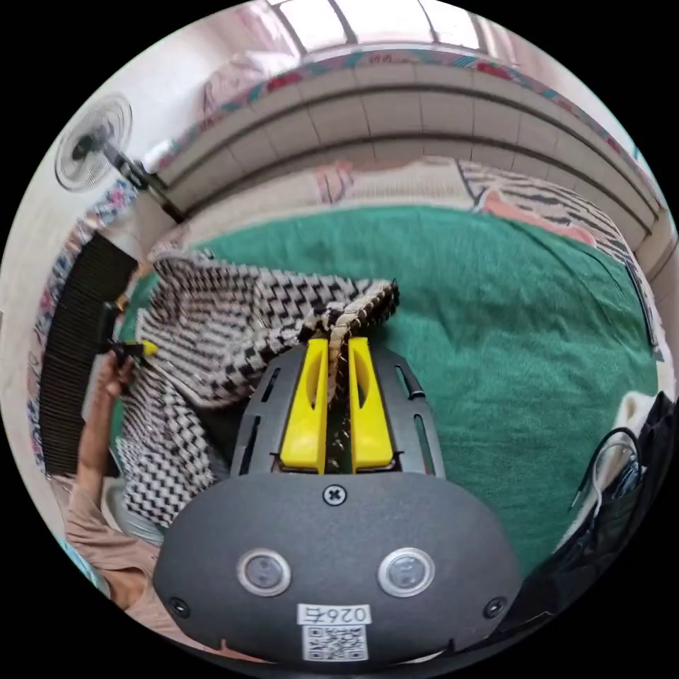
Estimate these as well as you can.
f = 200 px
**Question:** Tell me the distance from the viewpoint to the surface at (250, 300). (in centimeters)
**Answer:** 24.4 centimeters

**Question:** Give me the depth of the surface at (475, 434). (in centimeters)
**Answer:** 14.5 centimeters

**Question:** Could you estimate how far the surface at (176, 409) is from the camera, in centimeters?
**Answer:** 21.7 centimeters

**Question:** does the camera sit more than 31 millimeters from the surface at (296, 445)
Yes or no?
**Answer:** Yes

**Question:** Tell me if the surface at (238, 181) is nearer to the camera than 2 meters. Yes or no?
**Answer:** Yes

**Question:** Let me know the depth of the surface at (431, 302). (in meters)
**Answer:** 0.193 meters

